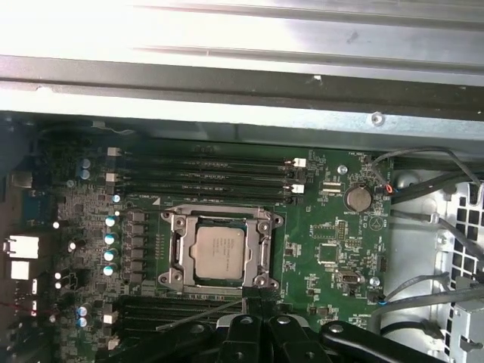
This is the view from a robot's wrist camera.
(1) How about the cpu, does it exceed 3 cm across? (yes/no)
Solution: Yes.
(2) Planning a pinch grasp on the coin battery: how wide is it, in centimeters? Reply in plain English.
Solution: To fit around the coin battery, the fingers should spread 2.3 cm.
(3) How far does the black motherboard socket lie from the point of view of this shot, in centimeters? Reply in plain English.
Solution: The estimated depth of the black motherboard socket from the camera is 25.3 cm.
